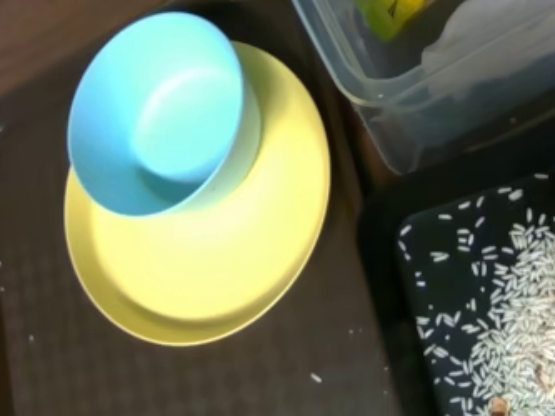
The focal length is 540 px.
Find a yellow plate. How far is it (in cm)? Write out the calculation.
Position in the image: (185, 273)
Edge pixels: (91, 300), (320, 123)
Apparent span = √((320 − 91)² + (300 − 123)²) = 289 px
Physical span ≈ 18.1 cm
Distance = focal length × physical span / apparent span = 540 × 18.1 / 289 = 33.8 cm
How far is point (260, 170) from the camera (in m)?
0.318
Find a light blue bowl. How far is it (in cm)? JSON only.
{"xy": [164, 113], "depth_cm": 35.0}
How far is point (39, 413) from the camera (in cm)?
37.3
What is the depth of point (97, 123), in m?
0.331
